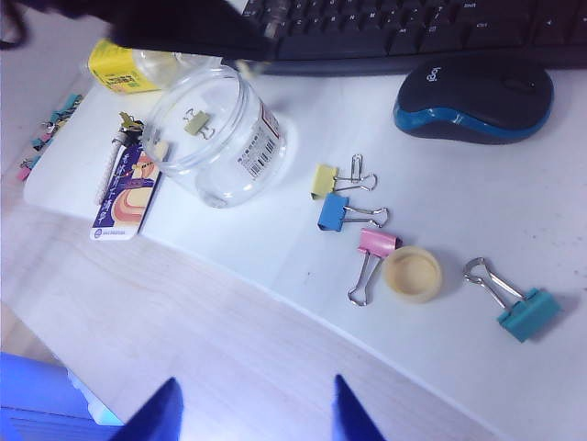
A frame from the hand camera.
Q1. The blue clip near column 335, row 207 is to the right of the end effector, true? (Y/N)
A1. Y

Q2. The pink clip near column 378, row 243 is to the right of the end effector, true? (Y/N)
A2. Y

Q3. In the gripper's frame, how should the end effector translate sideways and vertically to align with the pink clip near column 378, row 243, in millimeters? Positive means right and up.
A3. 56, -70

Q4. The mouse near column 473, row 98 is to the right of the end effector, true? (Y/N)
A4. Y

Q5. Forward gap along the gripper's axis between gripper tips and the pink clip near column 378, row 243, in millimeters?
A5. 156

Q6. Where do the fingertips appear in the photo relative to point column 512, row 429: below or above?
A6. above

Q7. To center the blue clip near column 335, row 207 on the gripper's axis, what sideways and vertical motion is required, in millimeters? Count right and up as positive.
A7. 31, -65

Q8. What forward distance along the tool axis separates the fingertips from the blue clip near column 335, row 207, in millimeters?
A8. 194

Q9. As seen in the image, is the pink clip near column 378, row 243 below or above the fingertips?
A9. above

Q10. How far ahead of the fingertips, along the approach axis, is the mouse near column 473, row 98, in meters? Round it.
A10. 0.20

